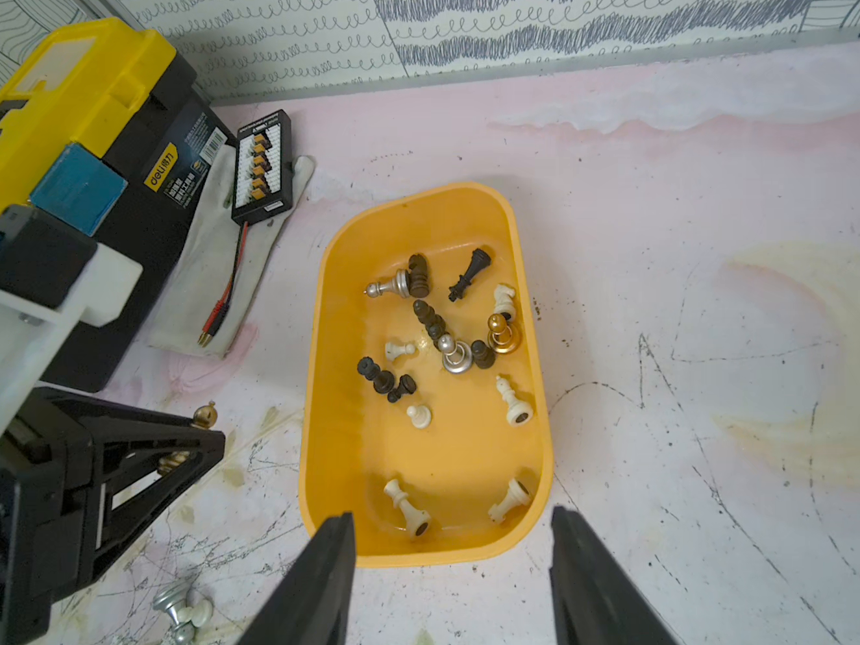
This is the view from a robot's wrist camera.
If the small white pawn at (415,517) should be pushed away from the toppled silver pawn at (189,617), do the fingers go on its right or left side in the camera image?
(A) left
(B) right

A

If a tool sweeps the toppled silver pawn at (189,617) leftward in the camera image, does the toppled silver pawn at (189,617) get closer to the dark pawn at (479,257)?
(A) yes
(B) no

B

